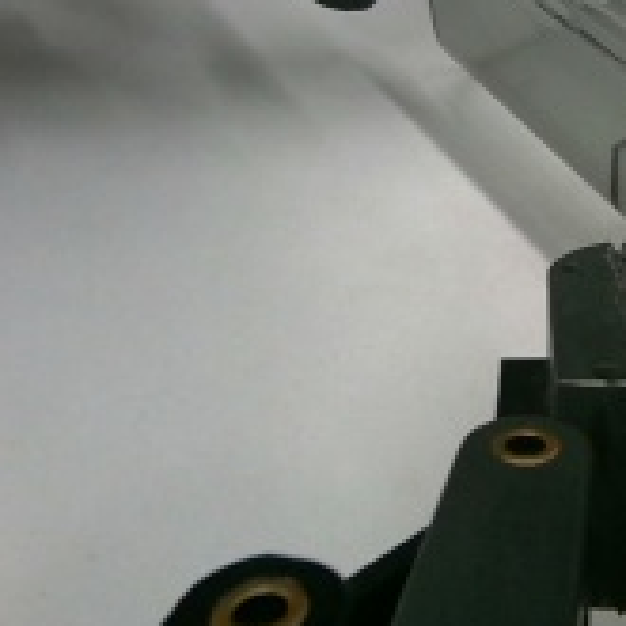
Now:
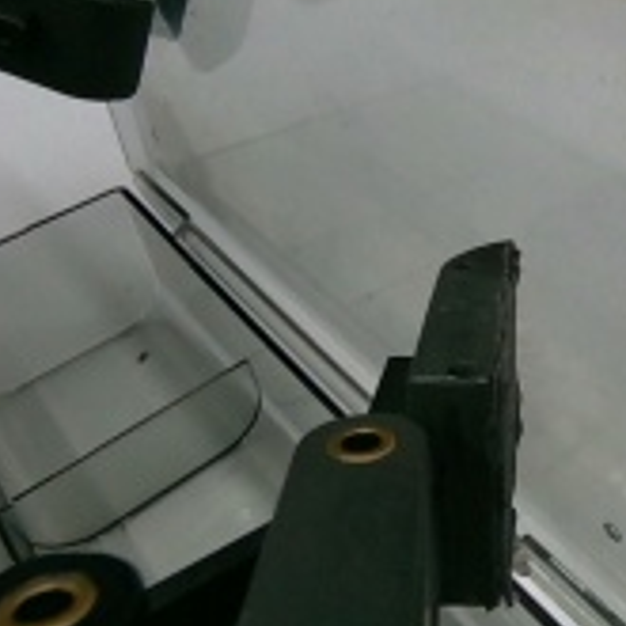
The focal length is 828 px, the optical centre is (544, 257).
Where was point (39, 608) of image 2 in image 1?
on the gripper
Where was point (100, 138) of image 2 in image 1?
out of view
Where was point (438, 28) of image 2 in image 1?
out of view
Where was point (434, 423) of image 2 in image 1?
on the gripper
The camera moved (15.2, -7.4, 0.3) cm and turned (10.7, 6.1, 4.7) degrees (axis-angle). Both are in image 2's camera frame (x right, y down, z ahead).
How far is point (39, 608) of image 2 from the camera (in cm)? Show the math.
Same point in image 1: it moves with the camera, so can't triangulate
Depth ≈ 5.7 cm
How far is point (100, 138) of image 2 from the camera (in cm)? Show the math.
Same point in image 1: out of view, so can't triangulate
Depth ≈ 31.9 cm
